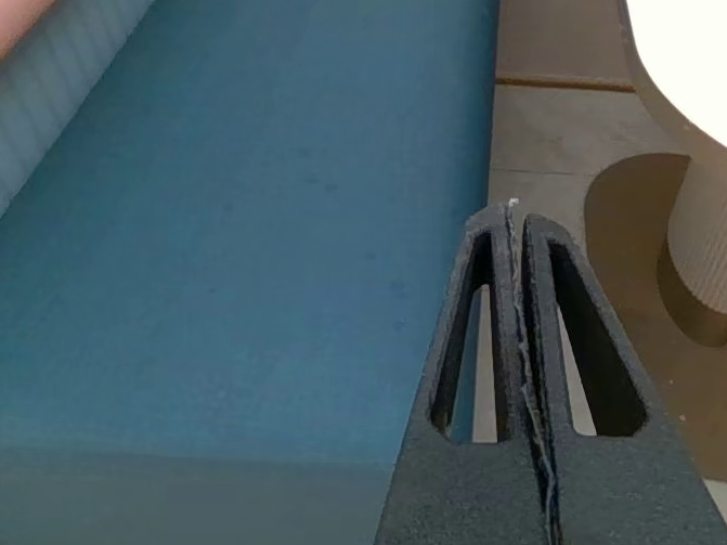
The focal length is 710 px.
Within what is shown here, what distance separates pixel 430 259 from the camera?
27.48 inches

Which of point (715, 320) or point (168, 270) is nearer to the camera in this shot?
point (168, 270)

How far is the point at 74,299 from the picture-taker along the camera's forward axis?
2.301ft

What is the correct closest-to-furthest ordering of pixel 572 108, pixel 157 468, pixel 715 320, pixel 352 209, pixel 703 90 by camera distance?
1. pixel 703 90
2. pixel 157 468
3. pixel 352 209
4. pixel 715 320
5. pixel 572 108

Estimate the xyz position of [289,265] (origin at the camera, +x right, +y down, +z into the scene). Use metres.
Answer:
(-0.069, -0.007, 0.708)

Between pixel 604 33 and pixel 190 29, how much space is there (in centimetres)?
103.6

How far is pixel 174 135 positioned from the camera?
862 millimetres

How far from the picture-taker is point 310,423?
0.59 meters

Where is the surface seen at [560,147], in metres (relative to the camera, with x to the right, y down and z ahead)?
(0.454, -0.286, 1.584)

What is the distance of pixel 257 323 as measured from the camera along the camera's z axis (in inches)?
26.13

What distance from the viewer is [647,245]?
1.36 meters

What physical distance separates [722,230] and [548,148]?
63.3cm

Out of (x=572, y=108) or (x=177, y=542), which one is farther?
(x=572, y=108)

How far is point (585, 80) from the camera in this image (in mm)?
1743

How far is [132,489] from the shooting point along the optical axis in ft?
2.15

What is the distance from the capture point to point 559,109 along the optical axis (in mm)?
1678

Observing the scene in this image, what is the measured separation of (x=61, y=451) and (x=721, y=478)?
3.011 ft

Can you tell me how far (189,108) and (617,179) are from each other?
37.77 inches

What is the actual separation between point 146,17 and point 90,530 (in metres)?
0.69

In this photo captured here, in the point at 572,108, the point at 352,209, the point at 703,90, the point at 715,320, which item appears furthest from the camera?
the point at 572,108

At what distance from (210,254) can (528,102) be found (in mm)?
1195

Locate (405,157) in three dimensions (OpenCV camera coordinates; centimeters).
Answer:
(5.0, -13.0, 80.3)

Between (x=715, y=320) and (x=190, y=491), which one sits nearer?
(x=190, y=491)
